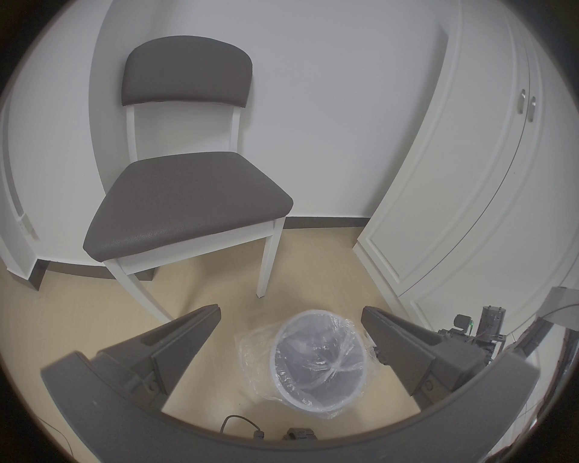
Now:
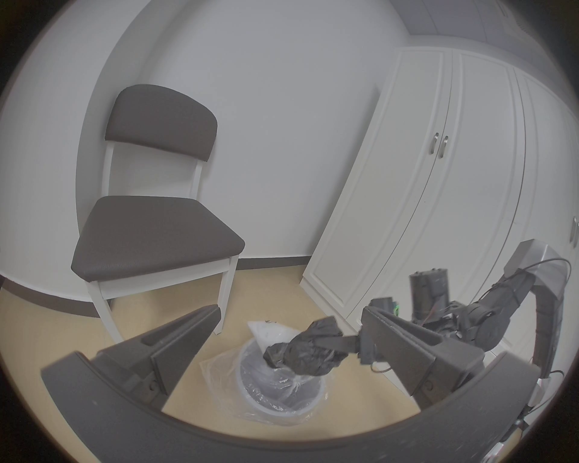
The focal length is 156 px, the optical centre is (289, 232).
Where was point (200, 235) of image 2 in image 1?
[236, 193]
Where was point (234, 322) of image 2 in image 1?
[279, 286]
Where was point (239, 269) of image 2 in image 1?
[287, 228]
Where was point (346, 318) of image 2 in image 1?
[399, 296]
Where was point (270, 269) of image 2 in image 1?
[321, 229]
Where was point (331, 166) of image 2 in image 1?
[398, 112]
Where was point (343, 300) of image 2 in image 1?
[400, 275]
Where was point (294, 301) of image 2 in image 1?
[345, 268]
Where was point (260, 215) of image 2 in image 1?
[313, 168]
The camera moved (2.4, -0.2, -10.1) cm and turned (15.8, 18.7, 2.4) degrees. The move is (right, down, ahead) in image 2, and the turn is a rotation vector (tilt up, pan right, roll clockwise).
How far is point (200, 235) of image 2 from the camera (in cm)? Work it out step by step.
Same point in image 1: (236, 193)
Lens distortion: too large to triangulate
Depth: about 34.8 cm
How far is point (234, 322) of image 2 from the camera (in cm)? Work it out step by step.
Same point in image 1: (279, 286)
Lens distortion: too large to triangulate
Depth: about 61.7 cm
